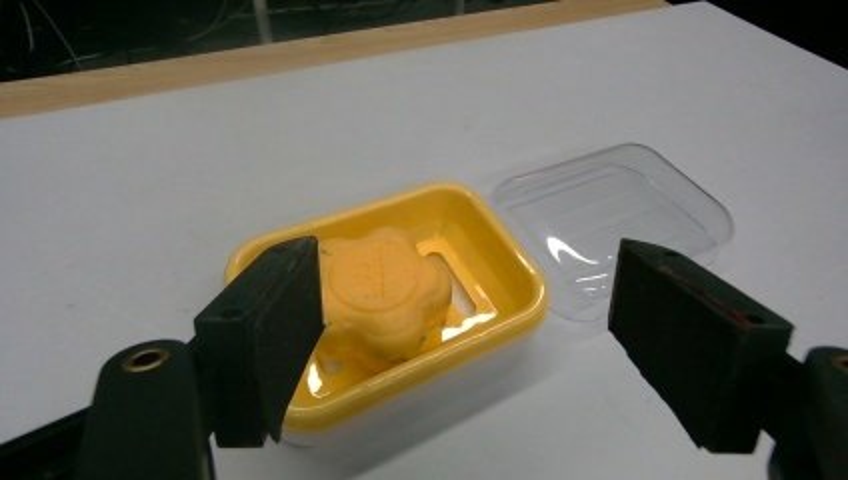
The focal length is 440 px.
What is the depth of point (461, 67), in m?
0.39
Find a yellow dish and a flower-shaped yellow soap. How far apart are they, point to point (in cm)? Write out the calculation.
Yellow dish: pixel (499, 305), depth ~ 21.5 cm
Flower-shaped yellow soap: pixel (385, 285), depth ~ 17.5 cm
Gap in the image plane ~ 5.4 cm
Depth gap = 21.5 - 17.5 = 4.0 cm
Total distance = sqrt(gap in the image plane**2 + depth gap**2) = sqrt(5.4**2 + 4.0**2) = 6.7 cm
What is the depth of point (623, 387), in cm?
20.5
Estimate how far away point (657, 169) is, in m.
0.31
